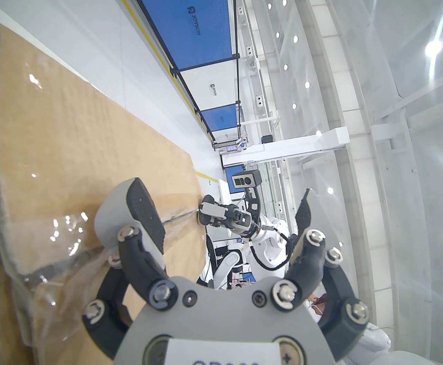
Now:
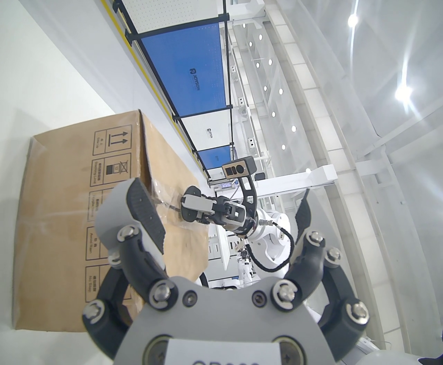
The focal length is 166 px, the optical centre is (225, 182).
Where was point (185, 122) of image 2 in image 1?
[185, 77]
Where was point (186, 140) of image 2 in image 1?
[188, 98]
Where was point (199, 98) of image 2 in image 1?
[199, 45]
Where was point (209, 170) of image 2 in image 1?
[213, 132]
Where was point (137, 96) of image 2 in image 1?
[125, 45]
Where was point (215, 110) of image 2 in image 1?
[220, 60]
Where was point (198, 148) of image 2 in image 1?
[201, 108]
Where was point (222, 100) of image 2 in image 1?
[228, 49]
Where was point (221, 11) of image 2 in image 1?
out of view
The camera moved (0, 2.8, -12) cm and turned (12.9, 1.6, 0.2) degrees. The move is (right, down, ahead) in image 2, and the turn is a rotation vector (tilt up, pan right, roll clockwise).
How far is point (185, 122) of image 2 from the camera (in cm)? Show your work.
Match in image 1: (185, 77)
Lens distortion: small
Corrected for the turn = (185, 77) rotated by (-12.9, -1.6, -0.2) degrees = (184, 123)
Disparity in x = 184 - 185 = -1 px, too small to triangulate
Depth ≈ 335.9 cm
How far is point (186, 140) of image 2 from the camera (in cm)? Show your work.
Match in image 1: (188, 98)
Lens distortion: small
Corrected for the turn = (188, 98) rotated by (-12.9, -1.6, -0.2) degrees = (186, 141)
Disparity in y = 141 - 140 = 1 px, too small to triangulate
Depth ≈ 394.5 cm
